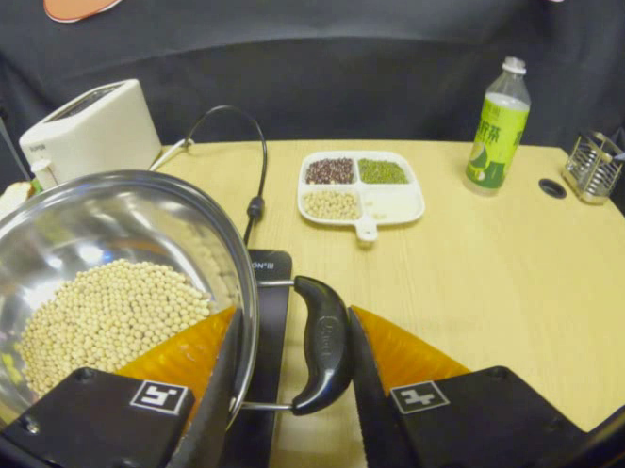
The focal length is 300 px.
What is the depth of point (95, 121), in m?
0.307
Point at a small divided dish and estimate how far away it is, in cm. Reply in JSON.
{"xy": [388, 200], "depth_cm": 36.4}
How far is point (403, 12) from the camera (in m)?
0.446
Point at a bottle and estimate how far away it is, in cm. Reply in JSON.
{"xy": [506, 96], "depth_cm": 27.9}
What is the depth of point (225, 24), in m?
0.482
